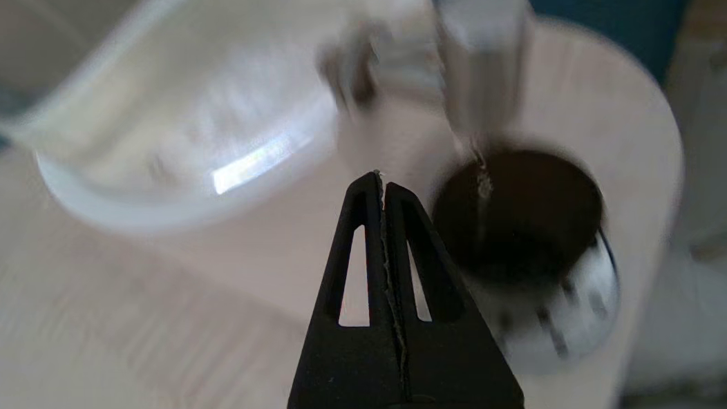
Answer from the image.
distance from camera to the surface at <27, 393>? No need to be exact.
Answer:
45 cm
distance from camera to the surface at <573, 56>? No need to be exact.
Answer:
41 cm
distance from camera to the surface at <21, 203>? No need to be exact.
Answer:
58 cm
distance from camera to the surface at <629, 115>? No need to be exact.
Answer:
38 cm
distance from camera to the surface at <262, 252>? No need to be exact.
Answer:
43 cm
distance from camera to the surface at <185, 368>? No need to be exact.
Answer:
41 cm
